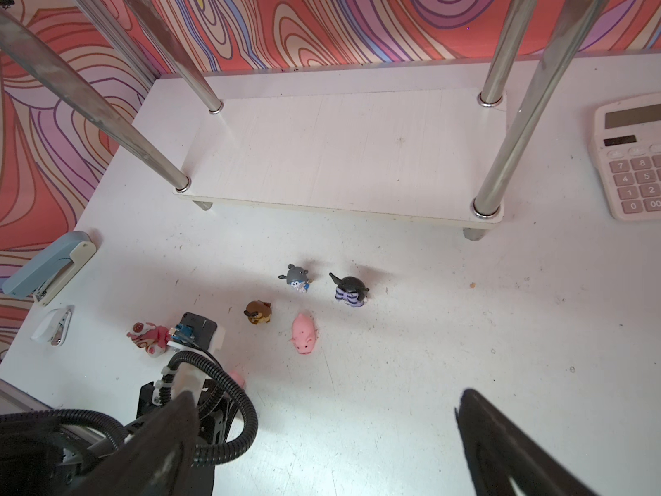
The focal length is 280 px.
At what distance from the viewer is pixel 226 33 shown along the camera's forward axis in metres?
0.62

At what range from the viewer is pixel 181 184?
0.46m

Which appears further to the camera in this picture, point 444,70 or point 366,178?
point 444,70

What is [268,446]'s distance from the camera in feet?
1.19

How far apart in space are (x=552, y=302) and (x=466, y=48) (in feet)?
1.47

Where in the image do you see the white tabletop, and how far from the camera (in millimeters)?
[414, 343], 365 millimeters

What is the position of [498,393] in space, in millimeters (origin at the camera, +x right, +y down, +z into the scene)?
(195, 157, 326)

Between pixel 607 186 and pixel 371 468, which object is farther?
pixel 607 186

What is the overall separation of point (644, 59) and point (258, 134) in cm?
60.9

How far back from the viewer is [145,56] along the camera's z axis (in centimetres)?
72.0

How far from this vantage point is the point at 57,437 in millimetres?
191

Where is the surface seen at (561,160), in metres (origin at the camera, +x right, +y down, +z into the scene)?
(0.332, -0.117, 0.405)

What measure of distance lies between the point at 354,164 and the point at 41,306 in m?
0.66

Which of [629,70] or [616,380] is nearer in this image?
[616,380]

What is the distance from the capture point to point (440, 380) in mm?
344

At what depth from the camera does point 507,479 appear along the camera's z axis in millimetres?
77

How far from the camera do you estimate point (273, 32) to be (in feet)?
1.93

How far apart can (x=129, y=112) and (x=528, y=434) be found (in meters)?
1.02
